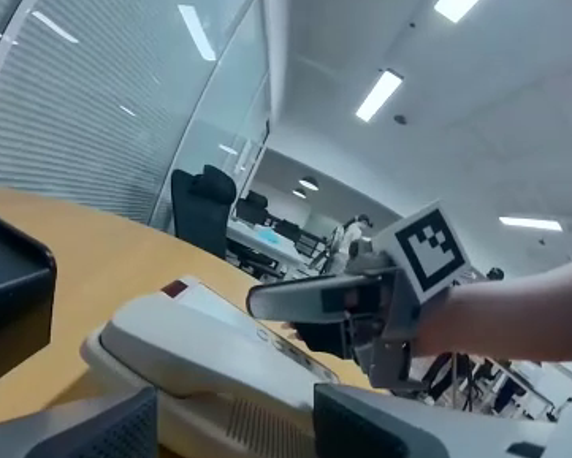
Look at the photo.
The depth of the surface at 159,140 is 1.15 m.
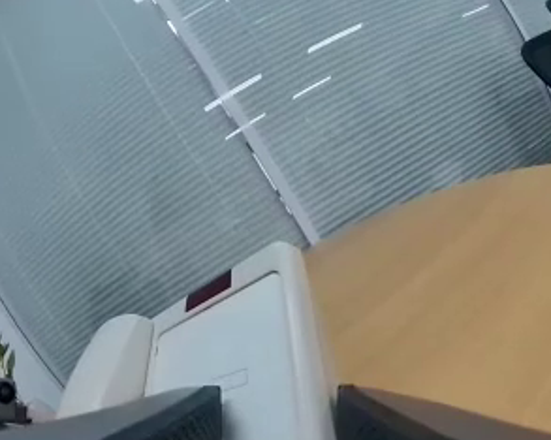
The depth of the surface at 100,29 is 0.76 m.
